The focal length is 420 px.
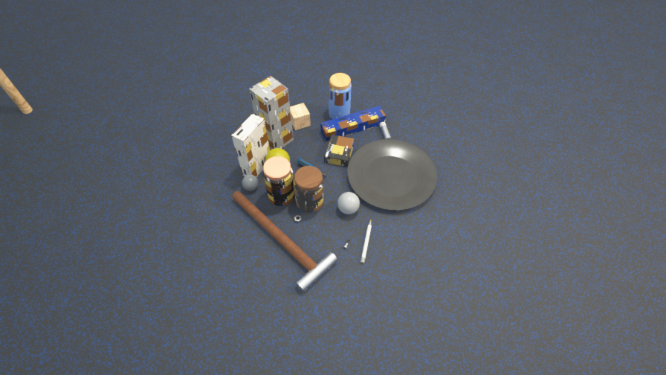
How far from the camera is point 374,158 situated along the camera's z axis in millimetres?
1198

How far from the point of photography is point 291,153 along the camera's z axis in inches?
47.85

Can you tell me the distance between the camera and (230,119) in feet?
4.249

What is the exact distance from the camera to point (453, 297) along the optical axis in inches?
38.04

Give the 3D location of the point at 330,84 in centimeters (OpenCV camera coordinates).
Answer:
(-0.7, -29.1, 119.0)

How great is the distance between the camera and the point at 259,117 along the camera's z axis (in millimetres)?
1070

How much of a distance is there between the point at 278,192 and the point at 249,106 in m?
0.403

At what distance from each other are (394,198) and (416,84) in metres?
0.470

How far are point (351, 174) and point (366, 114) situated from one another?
8.47 inches

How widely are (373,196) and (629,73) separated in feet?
3.367

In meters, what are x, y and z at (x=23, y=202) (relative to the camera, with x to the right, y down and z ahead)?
(-0.820, 0.040, 1.117)

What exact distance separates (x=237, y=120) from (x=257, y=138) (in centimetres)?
24.5

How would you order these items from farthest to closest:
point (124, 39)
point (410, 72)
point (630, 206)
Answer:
point (124, 39) → point (410, 72) → point (630, 206)

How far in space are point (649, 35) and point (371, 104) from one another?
1099mm

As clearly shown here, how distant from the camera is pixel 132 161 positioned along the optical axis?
119.9 centimetres

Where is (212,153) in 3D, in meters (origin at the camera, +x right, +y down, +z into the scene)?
(-0.346, -0.098, 1.215)

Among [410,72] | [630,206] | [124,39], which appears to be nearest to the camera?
[630,206]

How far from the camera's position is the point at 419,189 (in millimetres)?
1131

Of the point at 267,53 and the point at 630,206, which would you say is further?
the point at 267,53

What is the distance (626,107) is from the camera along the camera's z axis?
4.349ft

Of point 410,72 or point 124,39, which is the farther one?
point 124,39

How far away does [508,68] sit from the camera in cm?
143.6

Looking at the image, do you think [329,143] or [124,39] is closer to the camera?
[329,143]
